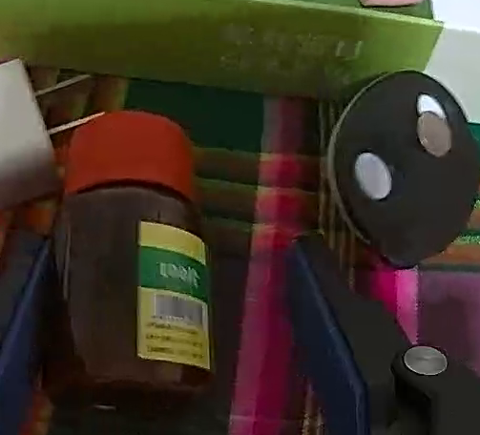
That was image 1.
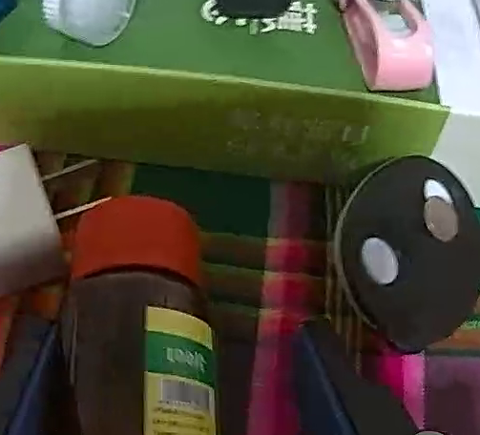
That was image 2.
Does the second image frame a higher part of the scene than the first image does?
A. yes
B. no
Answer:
A
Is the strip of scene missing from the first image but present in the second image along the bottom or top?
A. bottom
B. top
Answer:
B
